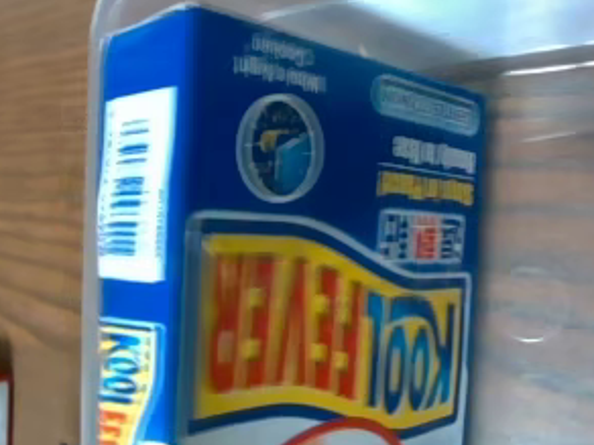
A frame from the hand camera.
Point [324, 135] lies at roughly 136 mm from the camera.
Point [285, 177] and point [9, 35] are 250 mm apart.
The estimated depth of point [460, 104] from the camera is 175 mm.
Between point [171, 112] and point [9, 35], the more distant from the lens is point [9, 35].
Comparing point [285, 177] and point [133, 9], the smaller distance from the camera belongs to point [285, 177].
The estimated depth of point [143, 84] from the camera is 118 mm.
